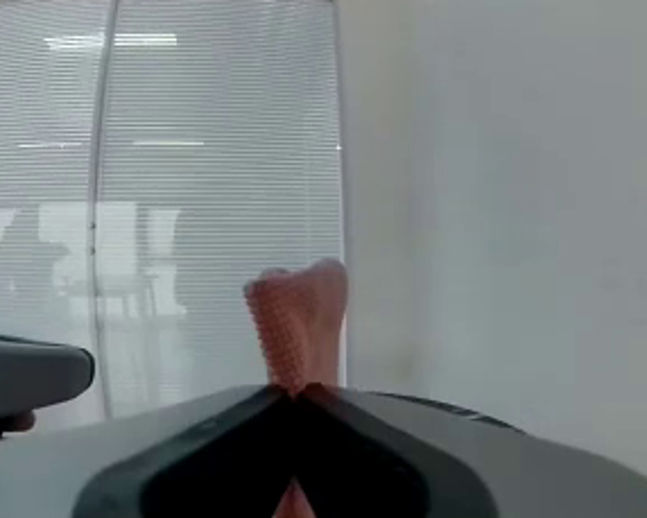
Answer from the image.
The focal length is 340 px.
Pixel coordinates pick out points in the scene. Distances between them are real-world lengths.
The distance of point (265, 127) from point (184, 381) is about 113 centimetres.
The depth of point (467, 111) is 108 centimetres.
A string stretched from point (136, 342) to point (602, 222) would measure 158 centimetres.
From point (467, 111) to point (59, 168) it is 160 centimetres.
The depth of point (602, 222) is 66 centimetres.
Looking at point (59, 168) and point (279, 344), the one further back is point (59, 168).
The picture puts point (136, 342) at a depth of 128 centimetres.
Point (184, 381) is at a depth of 133 centimetres.
